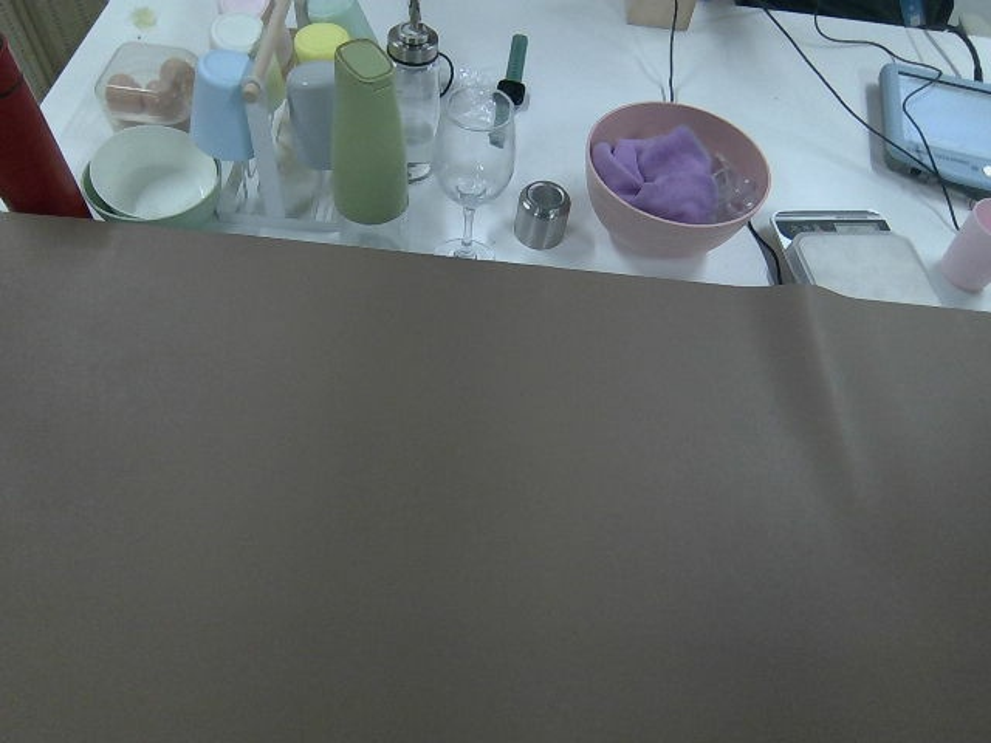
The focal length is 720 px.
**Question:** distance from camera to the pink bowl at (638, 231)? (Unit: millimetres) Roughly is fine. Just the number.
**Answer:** 717

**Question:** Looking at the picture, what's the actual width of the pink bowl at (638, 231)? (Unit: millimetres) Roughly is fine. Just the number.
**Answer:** 197

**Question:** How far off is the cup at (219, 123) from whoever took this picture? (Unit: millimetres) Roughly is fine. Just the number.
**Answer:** 681

